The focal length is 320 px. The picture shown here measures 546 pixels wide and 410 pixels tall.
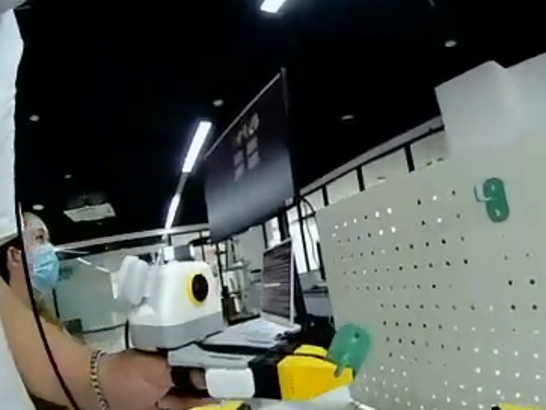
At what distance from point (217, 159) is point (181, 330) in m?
0.96

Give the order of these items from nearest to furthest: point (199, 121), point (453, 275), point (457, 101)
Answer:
1. point (453, 275)
2. point (457, 101)
3. point (199, 121)

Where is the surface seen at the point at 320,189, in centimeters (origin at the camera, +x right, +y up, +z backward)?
(77.2, 26.1, -520.6)

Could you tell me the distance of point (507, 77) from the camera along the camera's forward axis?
2.17 metres

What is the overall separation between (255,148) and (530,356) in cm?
80.0

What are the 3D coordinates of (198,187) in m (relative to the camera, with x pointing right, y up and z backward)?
(-1.147, 0.285, -4.793)

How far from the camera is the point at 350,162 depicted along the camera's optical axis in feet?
15.48

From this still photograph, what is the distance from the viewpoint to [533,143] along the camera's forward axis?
217mm

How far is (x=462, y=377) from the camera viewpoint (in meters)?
0.29

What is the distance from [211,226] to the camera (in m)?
1.20

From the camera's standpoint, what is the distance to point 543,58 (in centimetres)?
182.7

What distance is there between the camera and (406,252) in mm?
373

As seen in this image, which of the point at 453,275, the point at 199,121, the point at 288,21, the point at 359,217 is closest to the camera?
the point at 453,275

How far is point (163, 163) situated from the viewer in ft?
13.52

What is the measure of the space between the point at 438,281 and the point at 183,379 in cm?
29.2

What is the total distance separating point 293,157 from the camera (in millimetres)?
745

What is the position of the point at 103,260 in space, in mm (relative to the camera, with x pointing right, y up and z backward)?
(-3193, -824, -5244)

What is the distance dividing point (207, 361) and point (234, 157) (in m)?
0.86

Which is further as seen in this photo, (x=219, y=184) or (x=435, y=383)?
(x=219, y=184)

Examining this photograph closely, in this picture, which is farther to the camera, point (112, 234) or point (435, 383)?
point (112, 234)

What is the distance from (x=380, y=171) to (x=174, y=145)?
2.80 metres

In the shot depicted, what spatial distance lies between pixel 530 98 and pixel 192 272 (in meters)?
2.98

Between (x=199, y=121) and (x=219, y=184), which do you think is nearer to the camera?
(x=219, y=184)
